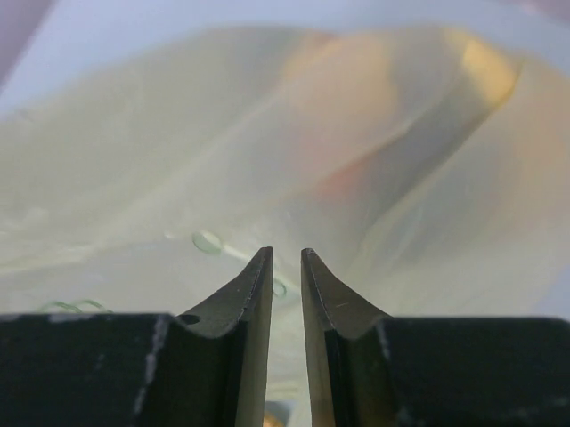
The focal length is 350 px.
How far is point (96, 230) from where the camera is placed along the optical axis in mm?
427

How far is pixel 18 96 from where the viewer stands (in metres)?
0.50

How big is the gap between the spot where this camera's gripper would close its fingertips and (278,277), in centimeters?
19.3

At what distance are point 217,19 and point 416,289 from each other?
0.39 metres

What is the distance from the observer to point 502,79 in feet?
1.10

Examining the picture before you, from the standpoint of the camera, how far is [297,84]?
392 mm

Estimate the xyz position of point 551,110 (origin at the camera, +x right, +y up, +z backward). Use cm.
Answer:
(24.9, 9.3, -32.0)

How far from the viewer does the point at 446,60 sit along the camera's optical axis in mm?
354

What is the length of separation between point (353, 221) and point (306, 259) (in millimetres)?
216

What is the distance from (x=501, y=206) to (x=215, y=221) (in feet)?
0.92

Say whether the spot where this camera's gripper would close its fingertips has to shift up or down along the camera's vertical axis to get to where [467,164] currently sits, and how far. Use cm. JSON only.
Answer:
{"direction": "up", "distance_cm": 6.2}

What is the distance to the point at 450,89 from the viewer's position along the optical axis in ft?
1.14

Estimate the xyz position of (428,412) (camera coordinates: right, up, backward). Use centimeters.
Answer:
(1.2, -1.7, -2.9)

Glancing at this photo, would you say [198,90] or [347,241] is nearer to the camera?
[347,241]

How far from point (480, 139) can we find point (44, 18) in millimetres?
608

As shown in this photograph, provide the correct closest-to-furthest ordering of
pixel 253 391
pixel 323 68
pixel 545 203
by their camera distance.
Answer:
pixel 253 391 < pixel 545 203 < pixel 323 68

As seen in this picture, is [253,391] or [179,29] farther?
[179,29]

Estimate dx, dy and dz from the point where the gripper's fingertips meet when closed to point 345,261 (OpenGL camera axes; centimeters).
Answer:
(5.9, -3.2, -18.6)

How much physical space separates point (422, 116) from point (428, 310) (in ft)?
0.62

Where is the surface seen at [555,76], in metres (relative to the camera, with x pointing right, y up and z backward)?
(0.256, 0.126, -0.324)

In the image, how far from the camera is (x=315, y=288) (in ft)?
0.32

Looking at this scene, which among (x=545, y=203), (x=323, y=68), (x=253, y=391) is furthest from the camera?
(x=323, y=68)

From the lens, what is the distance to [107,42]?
478 mm

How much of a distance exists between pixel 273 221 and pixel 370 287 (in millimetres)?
113

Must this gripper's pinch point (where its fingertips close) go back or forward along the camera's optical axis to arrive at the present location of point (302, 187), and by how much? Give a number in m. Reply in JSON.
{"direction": "forward", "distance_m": 0.200}

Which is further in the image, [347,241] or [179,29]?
[179,29]

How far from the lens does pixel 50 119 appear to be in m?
0.48
